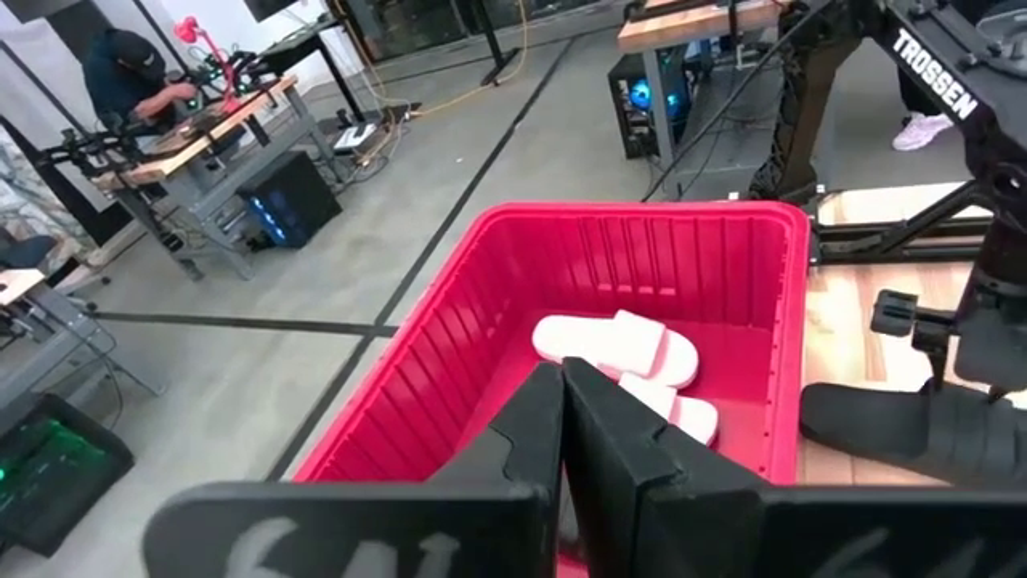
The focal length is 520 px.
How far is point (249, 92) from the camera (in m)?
3.449
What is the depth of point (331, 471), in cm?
53.9
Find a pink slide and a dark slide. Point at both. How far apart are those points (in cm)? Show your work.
Pink slide: pixel (626, 344), depth ≈ 71.9 cm
Dark slide: pixel (942, 434), depth ≈ 50.8 cm
Difference across the image ≈ 27.8 cm
Depth difference = 71.9 - 50.8 = 21.1 cm
Distance = sqrt(difference across the image^2 + depth difference^2) = sqrt(27.8^2 + 21.1^2) = 34.9 cm
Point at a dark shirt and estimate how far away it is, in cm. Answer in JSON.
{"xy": [119, 89], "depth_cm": 304.1}
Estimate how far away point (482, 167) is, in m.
3.311
